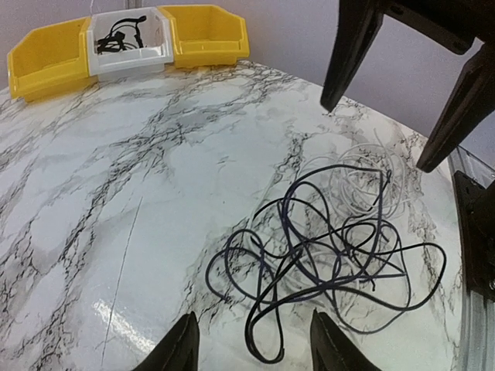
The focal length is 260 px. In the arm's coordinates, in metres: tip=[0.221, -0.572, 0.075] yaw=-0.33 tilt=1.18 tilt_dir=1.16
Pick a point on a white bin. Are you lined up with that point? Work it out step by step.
White bin: pixel (110, 66)
Spot straight below the gripper: (237, 347)
Offset right in the image ≈ -0.187 m
Offset up in the image ≈ 0.295 m
Image right, in the arm's axes = (cos(yaw), sin(yaw)) = (cos(-0.33), sin(-0.33)) = (0.946, -0.324)
Image up, in the arm's axes = (-sin(yaw), cos(yaw)) = (0.324, 0.946)
Move = offset right × image right + offset up × image up = -0.187 × (0.946, -0.324) + 0.295 × (0.324, 0.946) = (-0.081, 0.340) m
Target = tip + move = (0.221, -0.572) + (-0.081, 0.340) = (0.140, -0.232) m
Length of the move = √((-0.081)² + 0.340²) = 0.350 m
Lined up (within 0.02 m)? 0.350 ≥ 0.02, so no
